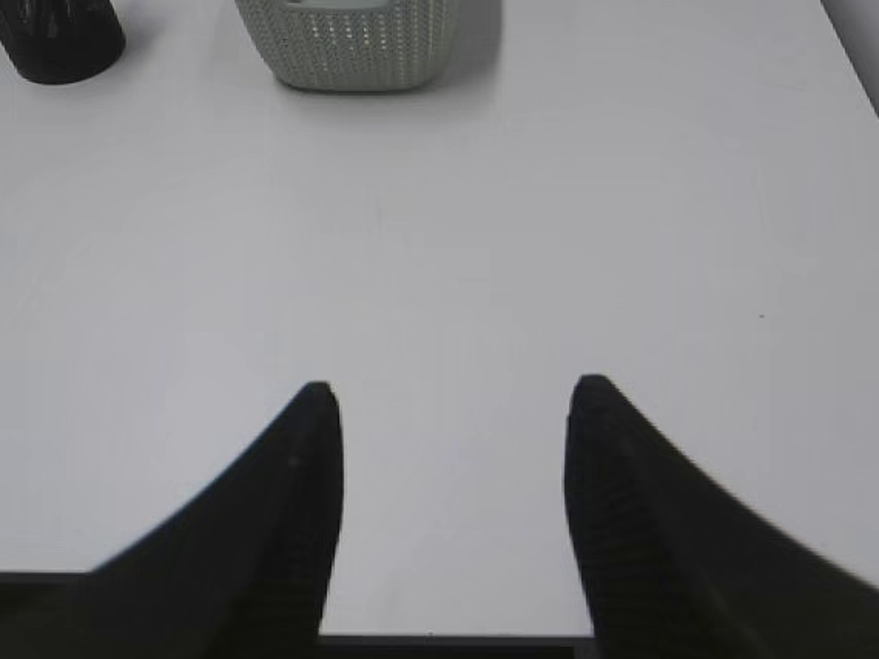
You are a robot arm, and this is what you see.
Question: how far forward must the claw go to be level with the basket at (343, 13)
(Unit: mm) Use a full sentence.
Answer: Measured along the approach axis, the fingertips are short of the basket at (343, 13) by 382 mm.

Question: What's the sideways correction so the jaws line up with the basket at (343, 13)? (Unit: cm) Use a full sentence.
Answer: The sideways correction needed to align the end effector with the basket at (343, 13) is 6.1 cm to the left.

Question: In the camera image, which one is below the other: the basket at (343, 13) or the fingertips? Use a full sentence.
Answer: The fingertips appear below the basket at (343, 13) in the camera image.

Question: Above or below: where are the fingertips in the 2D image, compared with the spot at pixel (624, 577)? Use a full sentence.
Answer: The fingertips appear above the spot at pixel (624, 577) in the 2D image.

